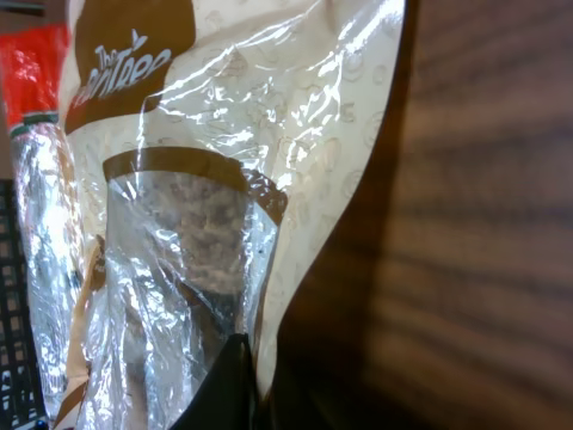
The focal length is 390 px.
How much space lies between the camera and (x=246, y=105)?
0.09 meters

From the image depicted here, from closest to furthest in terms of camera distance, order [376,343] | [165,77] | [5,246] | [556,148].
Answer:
[556,148], [376,343], [165,77], [5,246]

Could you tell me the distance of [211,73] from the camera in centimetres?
9.6

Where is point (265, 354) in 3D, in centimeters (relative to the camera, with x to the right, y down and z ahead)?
(-0.4, 2.9, 8.0)

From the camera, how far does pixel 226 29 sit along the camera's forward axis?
0.10 meters

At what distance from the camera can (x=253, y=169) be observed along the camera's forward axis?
0.10 meters

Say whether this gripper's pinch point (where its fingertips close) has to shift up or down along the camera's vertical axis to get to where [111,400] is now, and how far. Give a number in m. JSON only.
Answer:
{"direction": "down", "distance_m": 0.030}

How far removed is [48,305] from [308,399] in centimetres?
16.3

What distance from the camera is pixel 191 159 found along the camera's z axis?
0.332 ft

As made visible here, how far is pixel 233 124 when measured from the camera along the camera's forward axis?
0.10 m

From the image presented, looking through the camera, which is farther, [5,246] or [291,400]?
[5,246]

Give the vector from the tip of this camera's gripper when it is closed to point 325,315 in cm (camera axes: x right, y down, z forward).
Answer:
(1.7, -1.1, -0.4)

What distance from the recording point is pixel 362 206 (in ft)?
0.26

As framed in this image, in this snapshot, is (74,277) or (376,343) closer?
(376,343)

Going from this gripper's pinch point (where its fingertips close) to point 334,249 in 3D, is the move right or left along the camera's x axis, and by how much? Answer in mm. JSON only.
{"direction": "right", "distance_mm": 19}

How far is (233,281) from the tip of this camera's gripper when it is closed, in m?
0.02

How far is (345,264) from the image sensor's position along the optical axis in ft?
0.28

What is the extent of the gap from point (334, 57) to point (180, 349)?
0.08 m

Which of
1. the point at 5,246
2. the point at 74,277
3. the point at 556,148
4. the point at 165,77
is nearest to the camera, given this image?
the point at 556,148

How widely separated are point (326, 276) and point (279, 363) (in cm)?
2.3

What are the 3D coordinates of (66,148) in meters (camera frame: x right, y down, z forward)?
(-0.098, -0.030, 0.164)

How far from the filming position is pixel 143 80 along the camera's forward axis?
108 millimetres

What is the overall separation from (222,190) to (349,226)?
0.114ft

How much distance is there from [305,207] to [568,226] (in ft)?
0.15

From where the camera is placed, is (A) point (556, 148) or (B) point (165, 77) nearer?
(A) point (556, 148)

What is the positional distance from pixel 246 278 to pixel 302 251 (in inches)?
0.82

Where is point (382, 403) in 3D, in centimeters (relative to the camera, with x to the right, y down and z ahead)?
(2.0, 3.9, 8.2)
